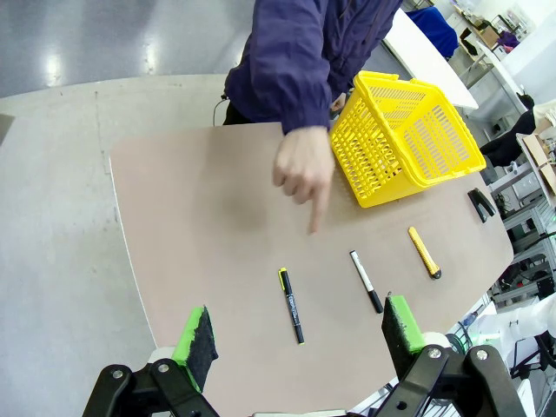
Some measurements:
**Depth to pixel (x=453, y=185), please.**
35.5 inches

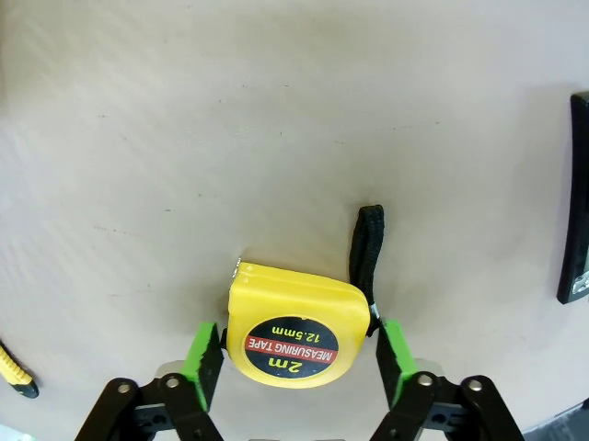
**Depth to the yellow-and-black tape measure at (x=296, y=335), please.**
4.7 inches

